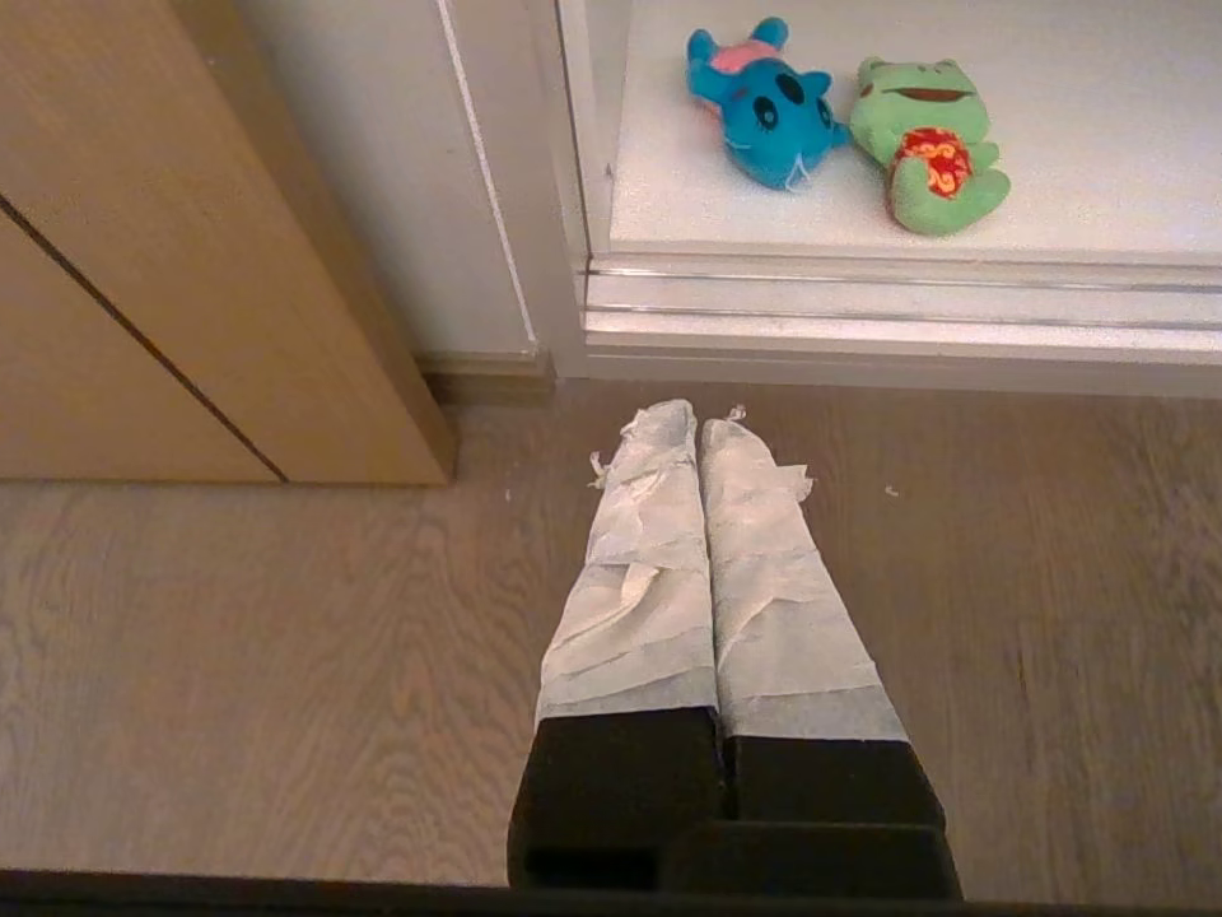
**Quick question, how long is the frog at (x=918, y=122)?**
17.8 centimeters

